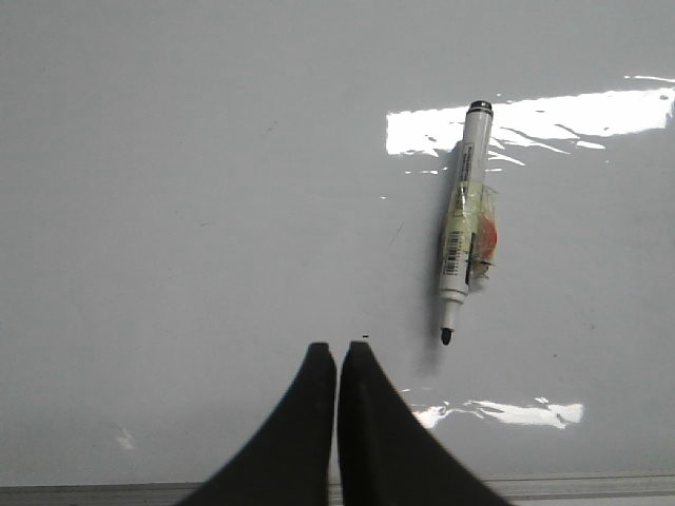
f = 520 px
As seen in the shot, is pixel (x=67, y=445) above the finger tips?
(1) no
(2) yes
(1)

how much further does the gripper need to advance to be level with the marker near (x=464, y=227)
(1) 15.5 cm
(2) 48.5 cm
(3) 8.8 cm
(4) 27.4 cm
(1)

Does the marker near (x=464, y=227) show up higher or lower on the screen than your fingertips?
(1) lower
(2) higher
(2)

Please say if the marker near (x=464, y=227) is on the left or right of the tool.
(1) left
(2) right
(2)

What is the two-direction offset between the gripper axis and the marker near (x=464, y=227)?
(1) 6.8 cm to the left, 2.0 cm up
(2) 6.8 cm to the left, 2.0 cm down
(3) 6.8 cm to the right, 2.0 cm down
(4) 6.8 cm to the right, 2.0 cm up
(3)

